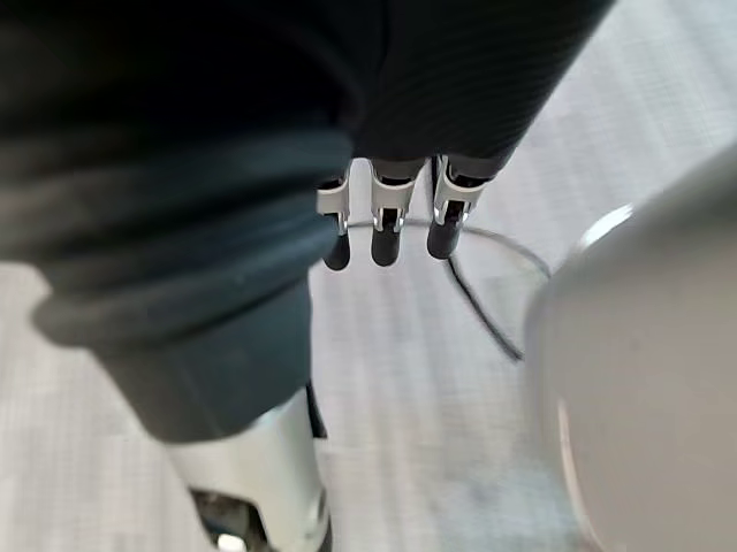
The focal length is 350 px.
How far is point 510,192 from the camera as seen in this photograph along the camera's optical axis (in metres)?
0.542

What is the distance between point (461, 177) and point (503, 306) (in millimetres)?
447

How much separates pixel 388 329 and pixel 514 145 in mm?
511

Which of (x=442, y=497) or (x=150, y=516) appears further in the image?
(x=150, y=516)

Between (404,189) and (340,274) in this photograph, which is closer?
(404,189)

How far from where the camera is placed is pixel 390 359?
1.925ft

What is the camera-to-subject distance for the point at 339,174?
0.246 ft

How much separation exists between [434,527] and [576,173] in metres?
0.559

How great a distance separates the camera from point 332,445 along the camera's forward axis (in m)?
0.605

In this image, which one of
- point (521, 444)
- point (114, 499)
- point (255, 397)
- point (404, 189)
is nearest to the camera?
point (255, 397)

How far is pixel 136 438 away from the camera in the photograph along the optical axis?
80.5cm

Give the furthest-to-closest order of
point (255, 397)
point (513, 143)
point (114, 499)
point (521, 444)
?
point (114, 499) > point (521, 444) > point (513, 143) > point (255, 397)

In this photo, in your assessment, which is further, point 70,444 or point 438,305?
point 70,444

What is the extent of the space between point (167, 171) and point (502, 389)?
0.540 meters

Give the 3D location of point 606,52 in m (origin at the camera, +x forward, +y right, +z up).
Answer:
(0.523, 0.375, 0.364)

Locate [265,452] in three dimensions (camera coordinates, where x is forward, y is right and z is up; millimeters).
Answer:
(69, -19, -32)

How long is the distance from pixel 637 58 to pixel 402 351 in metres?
0.562

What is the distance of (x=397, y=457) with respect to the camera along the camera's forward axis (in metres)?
0.553

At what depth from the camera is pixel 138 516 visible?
75.8cm

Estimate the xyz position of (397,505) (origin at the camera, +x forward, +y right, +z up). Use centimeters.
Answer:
(54.0, 5.9, -33.2)

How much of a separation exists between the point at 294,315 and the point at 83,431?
1.145 metres

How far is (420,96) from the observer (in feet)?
0.222

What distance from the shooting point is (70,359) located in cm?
99.1
